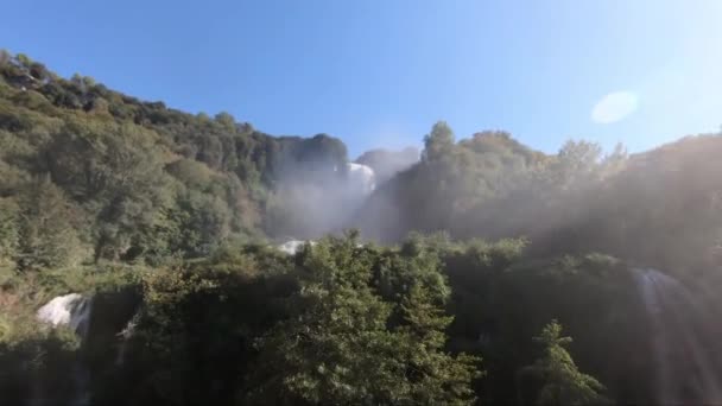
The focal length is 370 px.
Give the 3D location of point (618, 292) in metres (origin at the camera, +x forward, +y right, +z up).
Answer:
(15.30, 10.50, -3.66)

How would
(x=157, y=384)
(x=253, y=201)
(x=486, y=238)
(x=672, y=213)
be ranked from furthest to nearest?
1. (x=253, y=201)
2. (x=486, y=238)
3. (x=672, y=213)
4. (x=157, y=384)

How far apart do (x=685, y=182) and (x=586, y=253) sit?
267 inches

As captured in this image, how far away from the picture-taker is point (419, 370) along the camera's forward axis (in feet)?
34.4

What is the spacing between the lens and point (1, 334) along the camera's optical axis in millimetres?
14305

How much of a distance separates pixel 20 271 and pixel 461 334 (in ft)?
72.1

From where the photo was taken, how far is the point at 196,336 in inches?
568

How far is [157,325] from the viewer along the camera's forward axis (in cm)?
1395

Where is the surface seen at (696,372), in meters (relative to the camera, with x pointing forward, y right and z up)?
(13.46, 12.06, -6.08)

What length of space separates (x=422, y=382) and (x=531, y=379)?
622 centimetres

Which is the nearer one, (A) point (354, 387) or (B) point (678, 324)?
(A) point (354, 387)

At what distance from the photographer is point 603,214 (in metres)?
21.6

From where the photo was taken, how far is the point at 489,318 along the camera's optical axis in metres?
17.1

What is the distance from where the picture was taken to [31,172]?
2588cm

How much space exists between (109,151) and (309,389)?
27104 millimetres

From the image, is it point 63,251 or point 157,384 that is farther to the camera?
point 63,251

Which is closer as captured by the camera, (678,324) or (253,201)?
(678,324)

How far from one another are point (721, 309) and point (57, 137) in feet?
131

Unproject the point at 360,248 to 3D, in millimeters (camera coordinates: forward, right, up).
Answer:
(17562, -28, -2144)

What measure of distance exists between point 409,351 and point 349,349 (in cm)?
167

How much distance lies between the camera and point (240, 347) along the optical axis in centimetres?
1465

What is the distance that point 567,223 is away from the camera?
76.3 ft

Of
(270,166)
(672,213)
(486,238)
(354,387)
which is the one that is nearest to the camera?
(354,387)
